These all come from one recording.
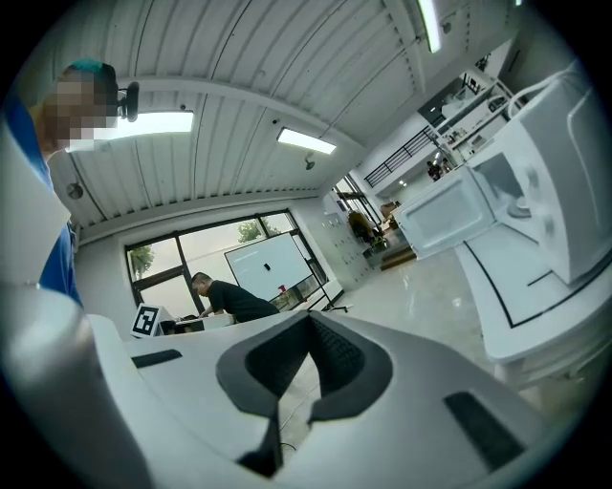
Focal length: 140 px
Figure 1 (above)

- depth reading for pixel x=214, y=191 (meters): 2.2
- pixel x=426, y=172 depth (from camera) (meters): 3.1
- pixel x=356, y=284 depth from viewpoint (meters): 2.9
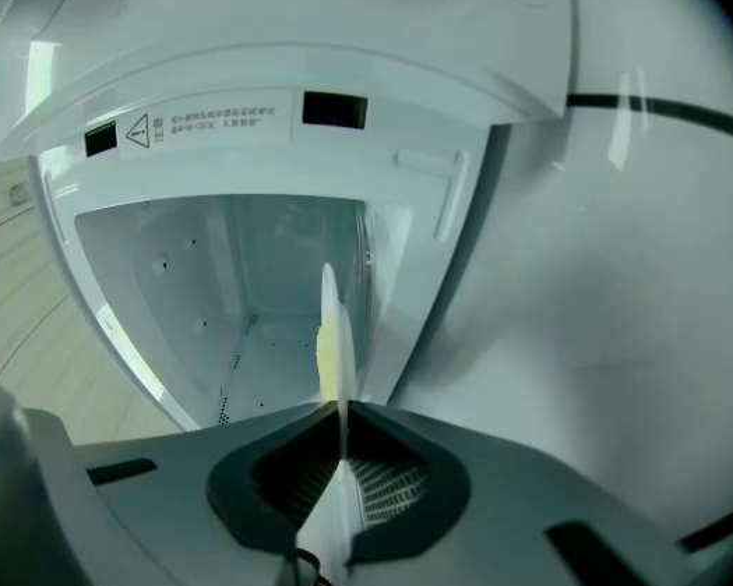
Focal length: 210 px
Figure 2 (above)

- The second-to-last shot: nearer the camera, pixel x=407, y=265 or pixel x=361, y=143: pixel x=407, y=265
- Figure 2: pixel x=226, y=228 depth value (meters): 0.3
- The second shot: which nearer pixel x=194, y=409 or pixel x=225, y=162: pixel x=225, y=162
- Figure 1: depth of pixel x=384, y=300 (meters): 1.9
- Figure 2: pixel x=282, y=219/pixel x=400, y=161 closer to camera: pixel x=400, y=161
